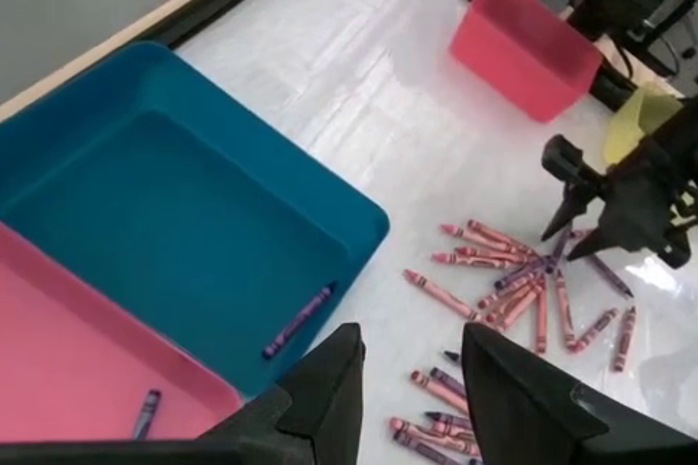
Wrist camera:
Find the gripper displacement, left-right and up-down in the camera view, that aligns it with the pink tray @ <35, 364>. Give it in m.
I'd say 0.235 m left and 0.113 m down.

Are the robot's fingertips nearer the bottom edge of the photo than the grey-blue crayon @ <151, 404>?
No.

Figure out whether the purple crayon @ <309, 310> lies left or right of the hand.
Left, no doubt.

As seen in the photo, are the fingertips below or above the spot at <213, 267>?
In the photo, the fingertips are below the spot at <213, 267>.

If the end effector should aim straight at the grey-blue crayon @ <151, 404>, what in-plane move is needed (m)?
Needs 0.164 m left and 0.148 m down to point at the grey-blue crayon @ <151, 404>.

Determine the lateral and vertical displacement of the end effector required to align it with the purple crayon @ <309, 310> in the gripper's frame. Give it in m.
To line the gripper up with the purple crayon @ <309, 310> in its own frame, it should move 0.062 m left and 0.119 m down.

